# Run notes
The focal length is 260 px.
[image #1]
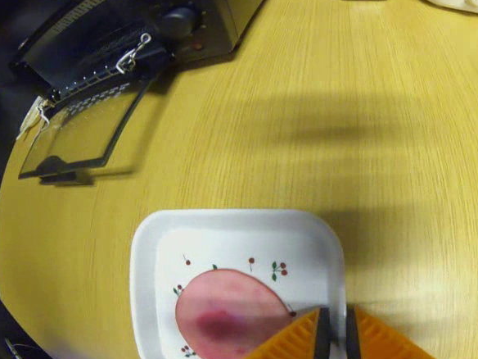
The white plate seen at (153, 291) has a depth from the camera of 17.6 centimeters.
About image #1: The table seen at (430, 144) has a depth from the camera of 14.7 centimeters.
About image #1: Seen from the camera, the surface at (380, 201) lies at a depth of 14.4 centimeters.
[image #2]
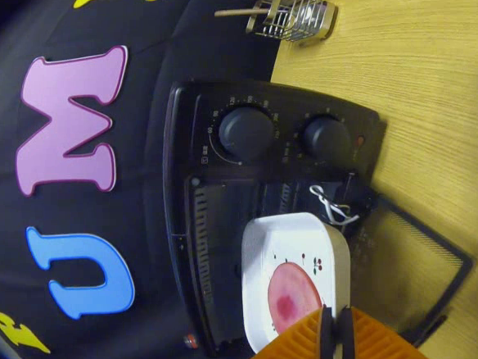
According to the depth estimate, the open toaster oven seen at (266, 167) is 17.9 centimeters from the camera.
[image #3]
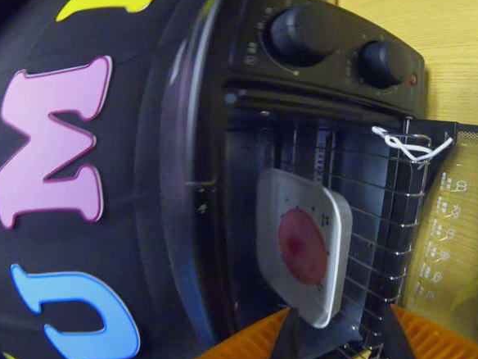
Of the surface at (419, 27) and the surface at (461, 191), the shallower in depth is the surface at (461, 191).
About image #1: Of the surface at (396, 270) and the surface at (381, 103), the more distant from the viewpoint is the surface at (381, 103).
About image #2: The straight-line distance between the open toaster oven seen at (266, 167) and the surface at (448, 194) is 14.4 centimeters.
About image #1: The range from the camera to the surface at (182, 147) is 23.0 centimeters.
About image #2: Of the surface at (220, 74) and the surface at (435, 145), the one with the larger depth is the surface at (220, 74).
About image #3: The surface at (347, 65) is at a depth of 13.5 centimeters.
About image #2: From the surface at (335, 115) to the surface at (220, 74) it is 55.2 centimeters.
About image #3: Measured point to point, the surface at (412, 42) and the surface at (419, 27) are 2.3 centimeters apart.
